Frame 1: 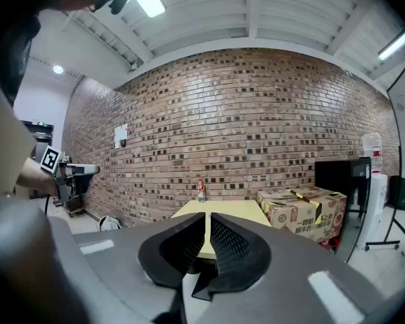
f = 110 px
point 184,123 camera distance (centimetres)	95.5
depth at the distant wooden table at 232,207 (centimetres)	70.7
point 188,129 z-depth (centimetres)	94.3
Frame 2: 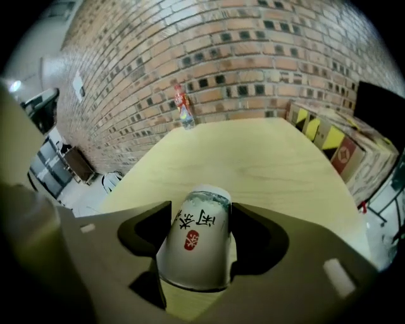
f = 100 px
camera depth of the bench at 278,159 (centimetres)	17.8
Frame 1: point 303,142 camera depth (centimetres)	67.9
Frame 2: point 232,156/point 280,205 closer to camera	point 280,205
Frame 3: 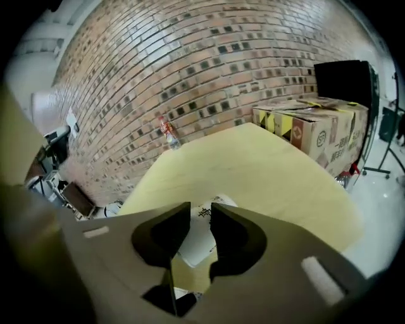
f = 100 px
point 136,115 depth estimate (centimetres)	49.4
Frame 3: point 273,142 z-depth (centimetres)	24.9
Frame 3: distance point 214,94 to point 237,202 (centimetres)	49.0
